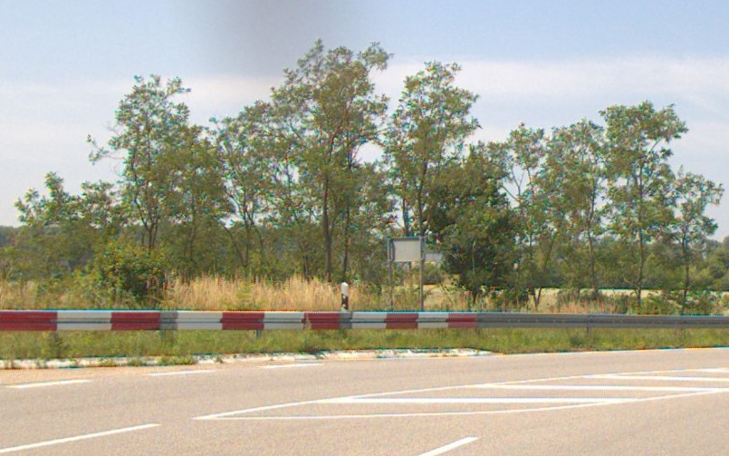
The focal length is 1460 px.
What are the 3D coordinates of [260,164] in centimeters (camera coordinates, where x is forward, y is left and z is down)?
(4147, 285, -166)

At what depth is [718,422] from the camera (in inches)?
720

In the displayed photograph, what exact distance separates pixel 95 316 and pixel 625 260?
2409 centimetres

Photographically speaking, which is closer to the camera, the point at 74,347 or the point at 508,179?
the point at 74,347

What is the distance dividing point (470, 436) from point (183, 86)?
2522 centimetres

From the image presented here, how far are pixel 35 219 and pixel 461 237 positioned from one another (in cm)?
1142

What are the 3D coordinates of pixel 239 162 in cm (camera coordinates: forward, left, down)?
(3928, 324, -163)

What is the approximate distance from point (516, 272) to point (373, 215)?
5.35 metres

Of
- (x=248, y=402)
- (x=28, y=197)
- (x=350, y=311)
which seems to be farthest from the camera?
(x=28, y=197)

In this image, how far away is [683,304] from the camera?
1669 inches

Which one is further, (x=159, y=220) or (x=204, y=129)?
(x=204, y=129)

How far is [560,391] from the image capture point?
22.3 metres

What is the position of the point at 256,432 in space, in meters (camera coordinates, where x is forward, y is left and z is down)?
(15.16, 1.10, 2.00)

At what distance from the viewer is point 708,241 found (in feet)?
152

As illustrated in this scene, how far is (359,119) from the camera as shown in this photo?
43.0 m

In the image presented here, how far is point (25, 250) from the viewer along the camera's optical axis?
4010 centimetres

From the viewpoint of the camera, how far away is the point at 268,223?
40727 millimetres

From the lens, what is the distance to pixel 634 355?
105 feet

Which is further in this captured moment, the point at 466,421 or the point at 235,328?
the point at 235,328

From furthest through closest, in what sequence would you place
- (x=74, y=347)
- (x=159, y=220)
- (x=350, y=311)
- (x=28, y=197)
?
(x=28, y=197) > (x=159, y=220) > (x=350, y=311) > (x=74, y=347)

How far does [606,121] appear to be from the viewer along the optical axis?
47.3 metres

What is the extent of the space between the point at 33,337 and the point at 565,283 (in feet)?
68.1

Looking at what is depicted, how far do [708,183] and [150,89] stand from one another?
18.6m
